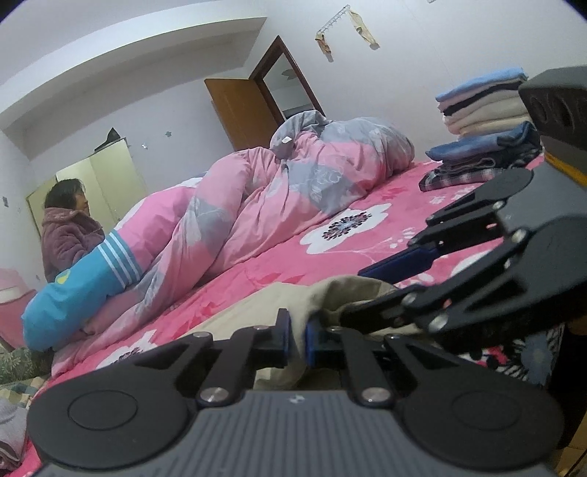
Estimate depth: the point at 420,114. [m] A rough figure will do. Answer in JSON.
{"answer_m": 1.59}

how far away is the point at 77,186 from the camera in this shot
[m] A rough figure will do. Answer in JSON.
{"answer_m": 0.93}

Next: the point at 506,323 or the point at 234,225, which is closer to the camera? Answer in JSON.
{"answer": "point at 506,323"}

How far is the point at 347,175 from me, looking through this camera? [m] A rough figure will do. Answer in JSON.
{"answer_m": 0.82}

